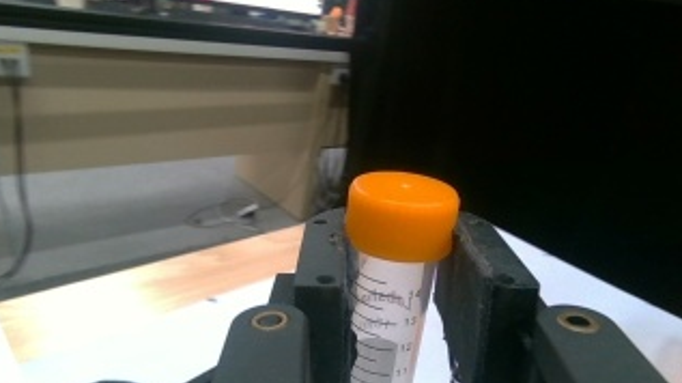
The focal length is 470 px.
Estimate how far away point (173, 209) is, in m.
1.955
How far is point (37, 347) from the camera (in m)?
0.328
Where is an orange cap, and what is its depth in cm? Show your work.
Location: (401, 205)
Endpoints: (346, 207), (454, 225)
Apparent size = sqrt((454 - 346)**2 + (225 - 207)**2) = 109 px
Physical size ~ 2.2 cm
Distance from the camera = focal length * physical size / apparent size = 470 * 2.2 / 109 = 9.5 cm
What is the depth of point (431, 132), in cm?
144.8
